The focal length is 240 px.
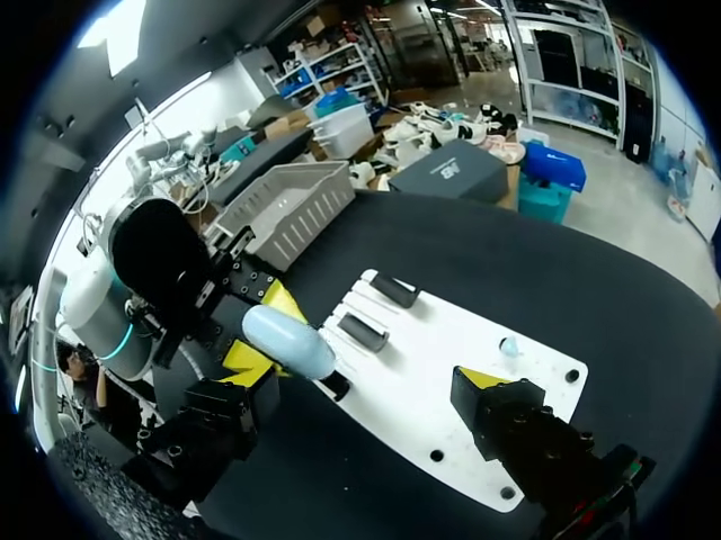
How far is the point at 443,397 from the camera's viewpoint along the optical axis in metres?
0.195

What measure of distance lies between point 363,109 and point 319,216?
1.582m

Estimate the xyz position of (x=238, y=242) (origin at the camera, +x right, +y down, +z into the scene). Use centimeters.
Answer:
(-10.6, -3.3, 17.6)

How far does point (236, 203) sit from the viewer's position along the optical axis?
0.569 m

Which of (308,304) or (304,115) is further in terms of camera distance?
(304,115)

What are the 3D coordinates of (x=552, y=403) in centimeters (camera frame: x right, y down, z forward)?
(17.0, 11.0, 14.5)

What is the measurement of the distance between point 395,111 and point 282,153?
1848mm

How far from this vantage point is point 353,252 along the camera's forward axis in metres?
0.367

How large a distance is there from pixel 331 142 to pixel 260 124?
2.731m

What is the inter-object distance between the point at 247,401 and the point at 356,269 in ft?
0.928

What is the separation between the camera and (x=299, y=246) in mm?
412

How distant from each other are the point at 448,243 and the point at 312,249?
0.770ft

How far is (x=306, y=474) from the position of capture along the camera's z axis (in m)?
0.195

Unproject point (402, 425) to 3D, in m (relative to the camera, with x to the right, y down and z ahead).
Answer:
(0.035, 0.136, 0.193)

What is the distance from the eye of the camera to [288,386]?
0.269m

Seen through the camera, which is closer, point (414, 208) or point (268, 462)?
point (268, 462)

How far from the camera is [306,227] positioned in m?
0.409

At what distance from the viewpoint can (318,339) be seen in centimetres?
11.4

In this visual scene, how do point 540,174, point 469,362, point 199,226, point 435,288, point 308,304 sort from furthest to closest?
point 199,226 → point 540,174 → point 308,304 → point 435,288 → point 469,362

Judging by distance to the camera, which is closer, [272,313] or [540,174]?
[272,313]

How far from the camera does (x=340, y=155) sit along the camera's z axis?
1.549 meters

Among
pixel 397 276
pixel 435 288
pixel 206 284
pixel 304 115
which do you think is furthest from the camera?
pixel 304 115

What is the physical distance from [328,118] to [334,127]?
0.081 meters
